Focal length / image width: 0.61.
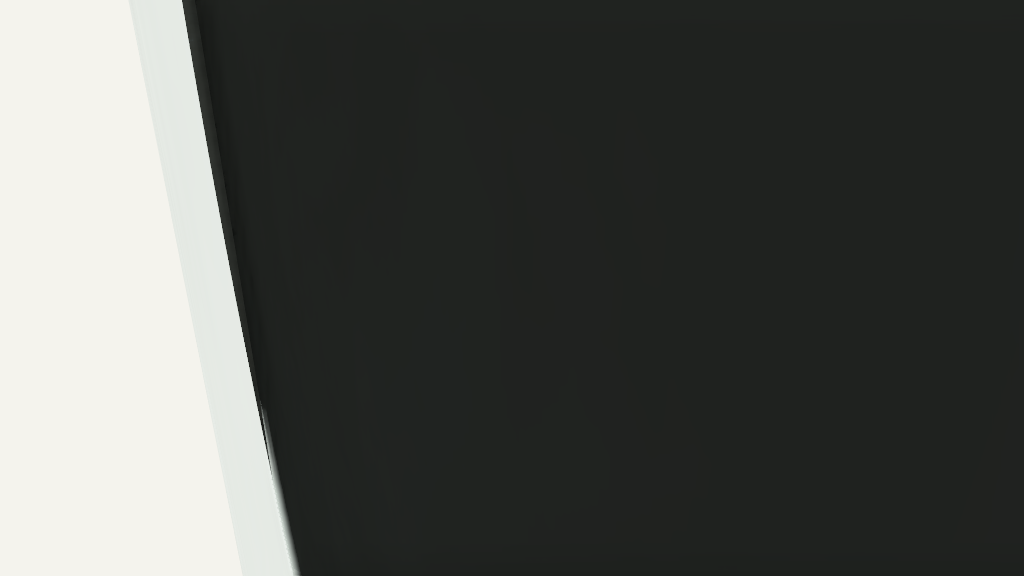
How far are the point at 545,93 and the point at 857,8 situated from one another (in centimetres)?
9.5

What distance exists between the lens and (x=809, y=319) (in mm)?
118

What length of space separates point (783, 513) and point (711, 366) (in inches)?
1.32

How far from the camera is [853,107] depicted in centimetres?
10.4

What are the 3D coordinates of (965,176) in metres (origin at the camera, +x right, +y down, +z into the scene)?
(0.065, -0.016, 0.091)

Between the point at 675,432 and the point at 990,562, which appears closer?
the point at 990,562

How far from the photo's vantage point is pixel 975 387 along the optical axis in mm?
95

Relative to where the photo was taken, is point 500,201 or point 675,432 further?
point 500,201

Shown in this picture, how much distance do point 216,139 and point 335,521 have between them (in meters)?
0.796

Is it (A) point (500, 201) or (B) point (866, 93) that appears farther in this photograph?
(A) point (500, 201)

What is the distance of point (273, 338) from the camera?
0.931m

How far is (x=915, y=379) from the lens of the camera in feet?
0.337

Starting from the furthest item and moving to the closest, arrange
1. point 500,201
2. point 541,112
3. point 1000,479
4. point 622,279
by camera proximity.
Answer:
point 500,201 > point 541,112 > point 622,279 > point 1000,479

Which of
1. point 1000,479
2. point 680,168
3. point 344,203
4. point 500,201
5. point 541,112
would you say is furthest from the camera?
point 344,203

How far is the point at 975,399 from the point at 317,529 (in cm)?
89.7

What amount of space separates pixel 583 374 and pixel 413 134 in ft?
0.481

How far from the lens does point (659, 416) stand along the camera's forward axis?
0.163 m

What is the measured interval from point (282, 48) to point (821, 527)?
0.509 meters

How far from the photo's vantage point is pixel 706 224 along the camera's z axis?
0.449ft

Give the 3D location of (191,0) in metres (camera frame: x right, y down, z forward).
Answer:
(-0.550, -0.493, 1.083)

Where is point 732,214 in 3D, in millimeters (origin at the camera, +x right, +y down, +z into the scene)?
(45, -15, 130)

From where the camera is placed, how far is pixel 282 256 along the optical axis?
2.309 feet

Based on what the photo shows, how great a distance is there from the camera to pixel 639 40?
145 mm
